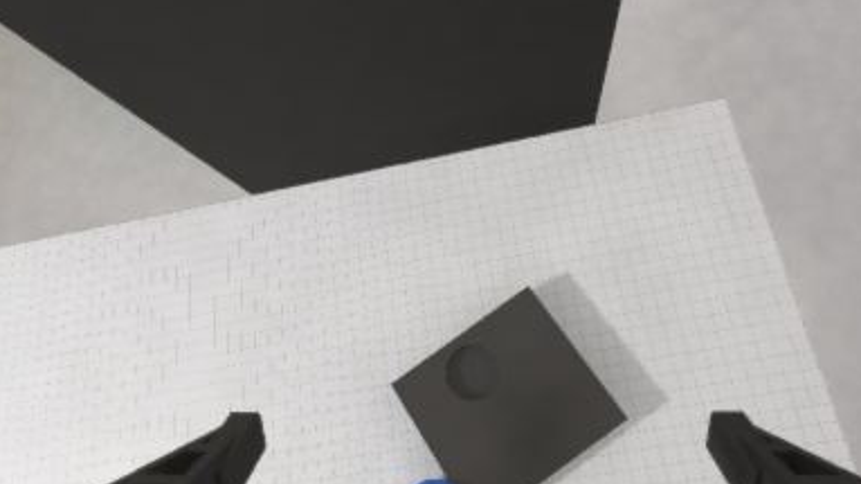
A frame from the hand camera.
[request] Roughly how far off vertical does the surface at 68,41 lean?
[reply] Approx. 0 degrees.
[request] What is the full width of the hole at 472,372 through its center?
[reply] Approx. 1.6 inches.
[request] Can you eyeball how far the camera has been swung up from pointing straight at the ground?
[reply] Approx. 20 degrees.
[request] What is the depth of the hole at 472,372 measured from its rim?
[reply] Approx. 0.3 inches.
